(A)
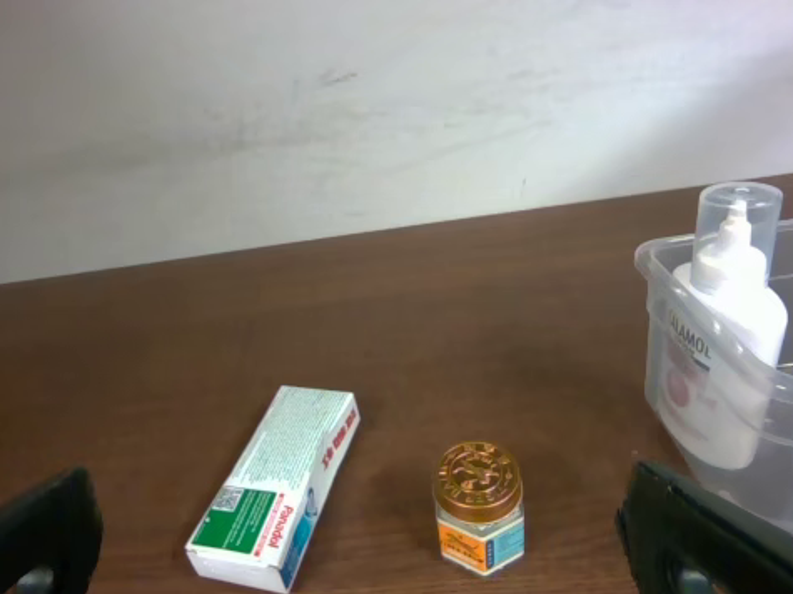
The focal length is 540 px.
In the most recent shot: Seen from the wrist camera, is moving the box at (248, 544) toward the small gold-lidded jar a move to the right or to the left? Right
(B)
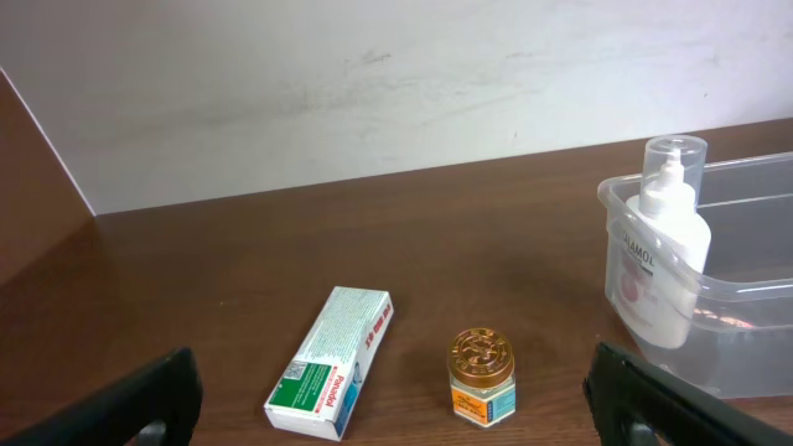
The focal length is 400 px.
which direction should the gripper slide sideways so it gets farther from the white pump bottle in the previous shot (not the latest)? Left
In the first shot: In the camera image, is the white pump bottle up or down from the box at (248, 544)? Up
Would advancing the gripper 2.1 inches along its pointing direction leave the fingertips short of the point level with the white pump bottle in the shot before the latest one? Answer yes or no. Yes
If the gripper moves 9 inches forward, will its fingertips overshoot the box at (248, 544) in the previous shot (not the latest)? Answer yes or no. Yes
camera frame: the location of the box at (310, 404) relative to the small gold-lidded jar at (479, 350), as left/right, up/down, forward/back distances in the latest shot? Left by 4.1 inches; down by 1.4 inches; forward by 0.4 inches
